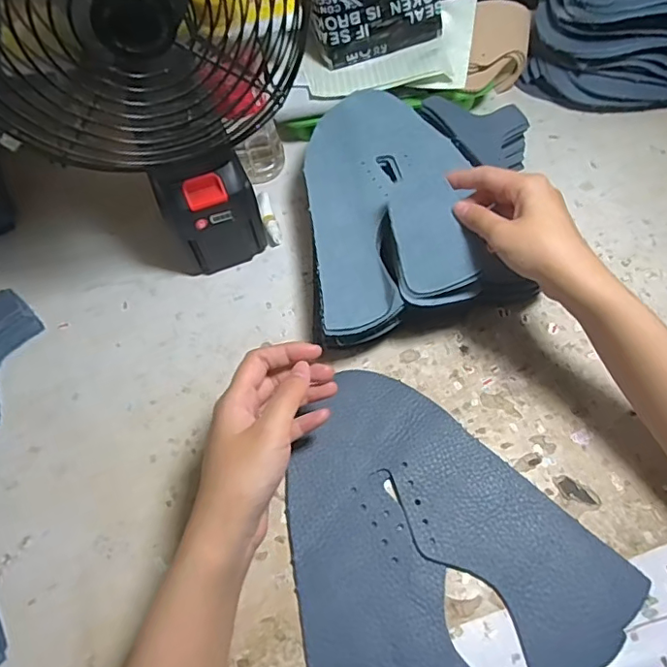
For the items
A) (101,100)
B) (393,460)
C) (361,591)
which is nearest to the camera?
(101,100)

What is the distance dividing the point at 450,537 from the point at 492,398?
0.112 metres

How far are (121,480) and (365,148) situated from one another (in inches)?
13.55

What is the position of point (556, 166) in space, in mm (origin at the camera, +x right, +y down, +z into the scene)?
(246, -184, 556)

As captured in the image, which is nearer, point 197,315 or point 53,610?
point 53,610

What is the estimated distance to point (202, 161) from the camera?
0.435 m

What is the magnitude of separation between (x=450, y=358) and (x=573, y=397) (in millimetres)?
105

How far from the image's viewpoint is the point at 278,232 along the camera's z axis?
0.522 meters

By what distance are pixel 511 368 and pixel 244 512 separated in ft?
0.813

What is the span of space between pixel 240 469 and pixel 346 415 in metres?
0.135

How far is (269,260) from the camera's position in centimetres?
51.5

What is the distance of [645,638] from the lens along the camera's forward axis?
33.7 cm

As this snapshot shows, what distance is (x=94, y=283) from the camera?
0.520 m

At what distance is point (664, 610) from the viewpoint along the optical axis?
1.127 feet

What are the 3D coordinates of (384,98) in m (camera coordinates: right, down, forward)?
(0.052, -0.235, 0.523)

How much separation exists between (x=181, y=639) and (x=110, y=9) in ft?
1.063

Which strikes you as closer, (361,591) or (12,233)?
(361,591)

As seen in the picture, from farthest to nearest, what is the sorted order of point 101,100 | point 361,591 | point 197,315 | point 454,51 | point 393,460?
point 454,51 > point 197,315 > point 393,460 > point 361,591 > point 101,100

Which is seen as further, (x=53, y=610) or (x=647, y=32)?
(x=647, y=32)

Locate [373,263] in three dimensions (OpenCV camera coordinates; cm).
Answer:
(3.4, -5.7, 43.1)

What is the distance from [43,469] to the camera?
1.429 ft

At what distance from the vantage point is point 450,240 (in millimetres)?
399

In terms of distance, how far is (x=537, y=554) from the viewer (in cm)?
36.7
